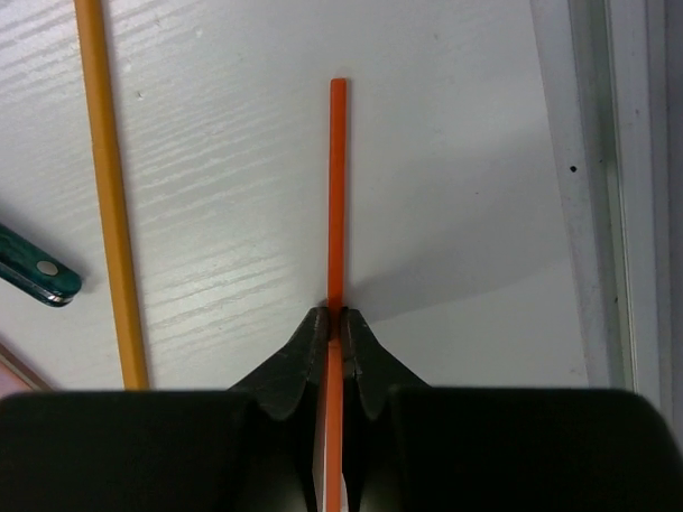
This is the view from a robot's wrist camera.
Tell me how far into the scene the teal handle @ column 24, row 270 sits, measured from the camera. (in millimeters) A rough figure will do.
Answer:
134
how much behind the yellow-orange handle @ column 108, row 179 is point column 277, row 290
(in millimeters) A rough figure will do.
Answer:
20
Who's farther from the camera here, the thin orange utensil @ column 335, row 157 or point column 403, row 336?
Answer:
point column 403, row 336
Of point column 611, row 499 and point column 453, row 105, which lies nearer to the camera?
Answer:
point column 611, row 499
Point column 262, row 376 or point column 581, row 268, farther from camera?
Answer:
point column 581, row 268
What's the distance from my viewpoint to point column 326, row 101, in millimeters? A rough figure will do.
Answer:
117
